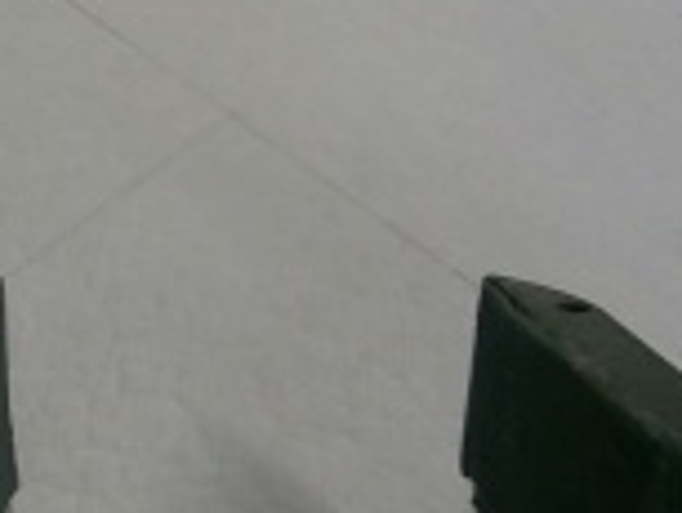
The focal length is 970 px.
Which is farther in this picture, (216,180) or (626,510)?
(216,180)

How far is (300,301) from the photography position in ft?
0.516

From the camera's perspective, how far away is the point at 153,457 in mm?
136

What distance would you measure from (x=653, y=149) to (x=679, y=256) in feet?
0.080

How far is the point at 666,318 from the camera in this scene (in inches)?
6.56

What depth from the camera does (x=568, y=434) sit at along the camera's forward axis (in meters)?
0.086

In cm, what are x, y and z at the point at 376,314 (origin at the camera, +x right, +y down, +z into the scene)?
(0.5, 0.9, 15.8)

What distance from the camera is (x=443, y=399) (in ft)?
0.494

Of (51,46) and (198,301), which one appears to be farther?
(51,46)

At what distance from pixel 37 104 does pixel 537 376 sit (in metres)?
0.119

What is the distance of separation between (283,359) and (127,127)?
56 millimetres

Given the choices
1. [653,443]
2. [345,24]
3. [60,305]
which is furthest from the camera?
[345,24]

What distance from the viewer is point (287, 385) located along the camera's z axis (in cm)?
14.7

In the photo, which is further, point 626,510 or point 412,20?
point 412,20

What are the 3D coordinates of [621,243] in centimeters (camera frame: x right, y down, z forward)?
(4.6, -0.2, 17.5)

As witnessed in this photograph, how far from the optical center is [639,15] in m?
0.214

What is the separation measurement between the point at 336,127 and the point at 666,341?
66 mm

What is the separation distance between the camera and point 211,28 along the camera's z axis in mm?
195

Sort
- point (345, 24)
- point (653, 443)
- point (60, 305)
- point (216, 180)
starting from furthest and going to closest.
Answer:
point (345, 24), point (216, 180), point (60, 305), point (653, 443)

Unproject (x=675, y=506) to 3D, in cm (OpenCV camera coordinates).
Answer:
(2.3, 1.8, 7.4)

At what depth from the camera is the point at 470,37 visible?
0.665 ft

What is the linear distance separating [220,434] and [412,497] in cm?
2.8
